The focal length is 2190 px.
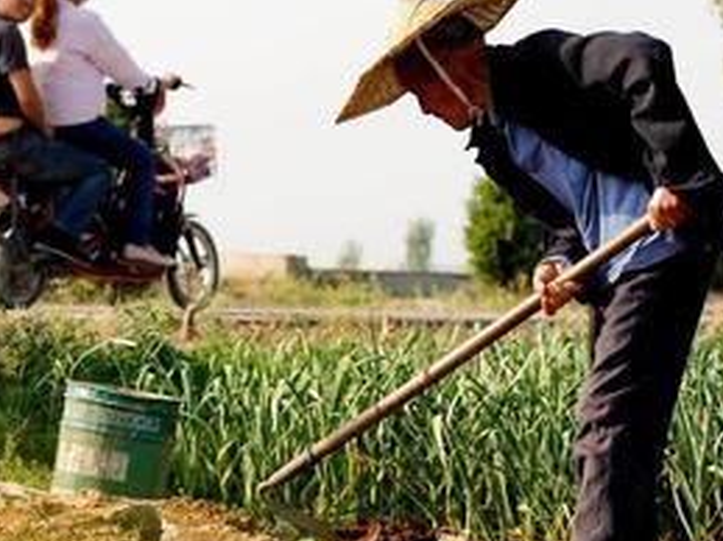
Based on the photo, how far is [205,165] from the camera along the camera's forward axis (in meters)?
12.4

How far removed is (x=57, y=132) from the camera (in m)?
10.4

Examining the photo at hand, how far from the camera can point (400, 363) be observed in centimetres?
747

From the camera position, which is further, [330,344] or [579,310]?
[579,310]

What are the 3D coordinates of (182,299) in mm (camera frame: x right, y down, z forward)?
(-1013, 168, 12443)

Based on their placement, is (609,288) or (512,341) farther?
(512,341)

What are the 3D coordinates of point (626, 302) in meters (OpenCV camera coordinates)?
(0.63, 0.07, 5.30)

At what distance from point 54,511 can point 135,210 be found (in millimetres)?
6071

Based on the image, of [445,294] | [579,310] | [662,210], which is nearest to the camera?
[662,210]

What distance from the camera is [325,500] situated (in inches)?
285

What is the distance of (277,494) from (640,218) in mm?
2414

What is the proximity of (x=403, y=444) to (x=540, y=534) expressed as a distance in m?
0.52

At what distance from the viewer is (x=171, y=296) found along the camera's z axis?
12546 millimetres

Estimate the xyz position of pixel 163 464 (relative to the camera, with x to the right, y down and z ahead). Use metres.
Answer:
(-0.57, 0.56, 6.27)

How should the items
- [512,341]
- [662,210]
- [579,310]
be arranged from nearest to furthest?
[662,210] → [512,341] → [579,310]

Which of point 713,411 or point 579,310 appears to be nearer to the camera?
point 713,411

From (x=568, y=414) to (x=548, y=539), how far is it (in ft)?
1.37

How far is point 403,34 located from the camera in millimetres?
5306

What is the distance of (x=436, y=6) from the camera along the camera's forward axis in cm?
526

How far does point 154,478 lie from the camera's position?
623 cm

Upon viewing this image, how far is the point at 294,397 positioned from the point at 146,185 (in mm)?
3741

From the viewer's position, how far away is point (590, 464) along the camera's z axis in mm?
5386

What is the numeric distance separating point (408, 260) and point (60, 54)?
20.5 m
